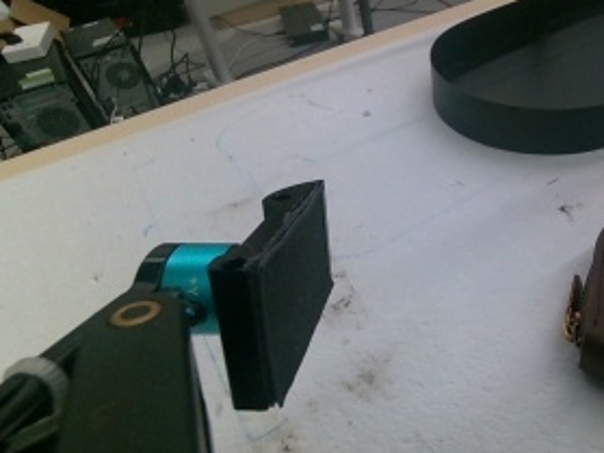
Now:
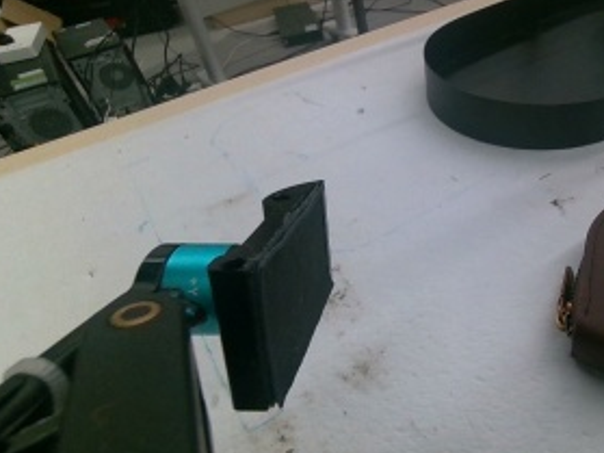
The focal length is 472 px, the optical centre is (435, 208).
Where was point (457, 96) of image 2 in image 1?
[464, 99]
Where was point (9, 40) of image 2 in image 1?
[17, 39]
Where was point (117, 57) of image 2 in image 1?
[124, 57]
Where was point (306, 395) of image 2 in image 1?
[310, 404]
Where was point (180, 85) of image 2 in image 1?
[186, 85]
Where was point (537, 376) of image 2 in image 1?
[545, 387]
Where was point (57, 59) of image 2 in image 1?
[65, 59]
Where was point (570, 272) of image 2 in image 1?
[578, 280]
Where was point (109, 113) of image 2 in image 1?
[115, 113]
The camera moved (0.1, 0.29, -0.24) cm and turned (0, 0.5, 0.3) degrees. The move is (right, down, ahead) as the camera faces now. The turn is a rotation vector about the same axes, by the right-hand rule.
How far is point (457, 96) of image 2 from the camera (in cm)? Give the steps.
Same point in image 1: (464, 99)
Lens distortion: small
With the camera's turn undone = (464, 99) rotated by (0, -0.5, -0.3) degrees = (459, 99)
Disparity in y = 99 - 96 = 3 px, too small to triangulate
Depth: about 28.0 cm
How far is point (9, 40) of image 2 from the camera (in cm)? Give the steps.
Same point in image 1: (17, 39)
Lens distortion: small
With the camera's turn undone = (17, 39) rotated by (0, -0.5, -0.3) degrees = (9, 40)
Disparity in x = 9 - 9 = 0 px, too small to triangulate
Depth: about 127.3 cm
